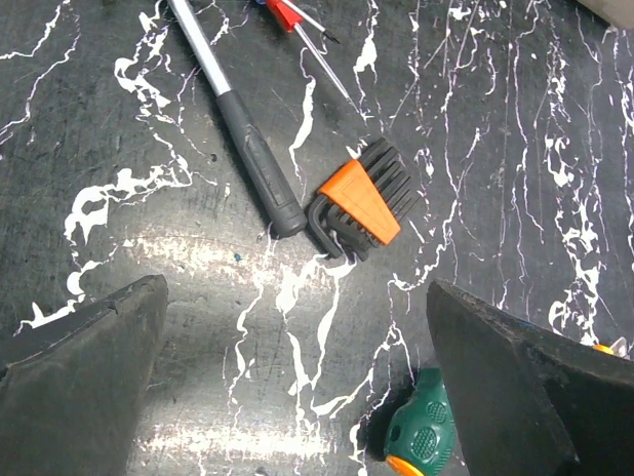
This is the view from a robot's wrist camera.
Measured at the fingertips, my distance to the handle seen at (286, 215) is 9 cm.
